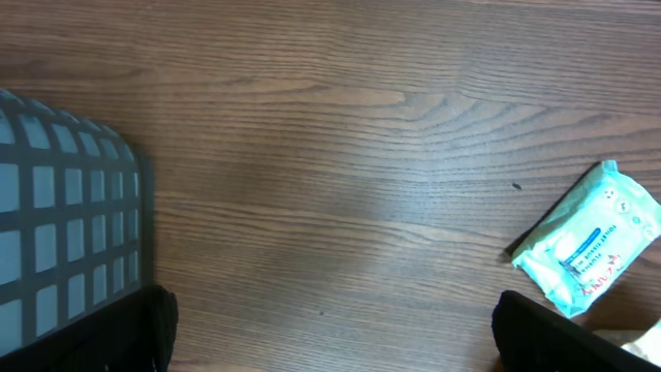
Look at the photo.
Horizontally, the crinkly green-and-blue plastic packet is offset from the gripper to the right.
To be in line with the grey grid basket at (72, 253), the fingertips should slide 0.166 m to the left.
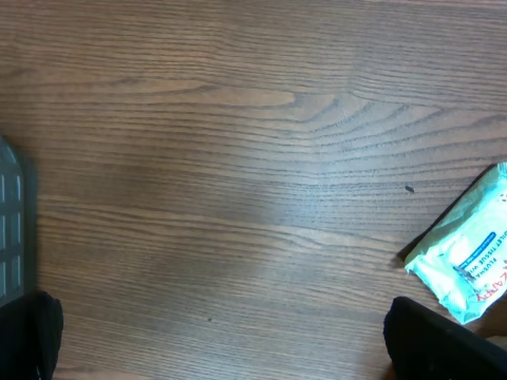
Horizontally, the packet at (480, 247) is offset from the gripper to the right.
